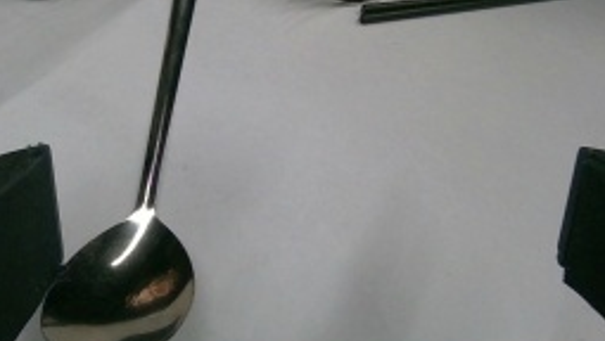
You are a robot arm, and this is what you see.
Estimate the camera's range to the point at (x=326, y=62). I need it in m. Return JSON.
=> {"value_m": 0.216}
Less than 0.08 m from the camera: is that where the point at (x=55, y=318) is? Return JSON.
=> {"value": false}
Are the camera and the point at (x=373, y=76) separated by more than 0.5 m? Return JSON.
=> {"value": false}
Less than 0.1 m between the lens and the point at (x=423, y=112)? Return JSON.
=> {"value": false}
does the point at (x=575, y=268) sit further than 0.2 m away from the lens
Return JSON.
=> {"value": false}
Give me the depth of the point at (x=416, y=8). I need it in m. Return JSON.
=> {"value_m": 0.249}
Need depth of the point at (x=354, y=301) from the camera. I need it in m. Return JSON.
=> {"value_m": 0.154}
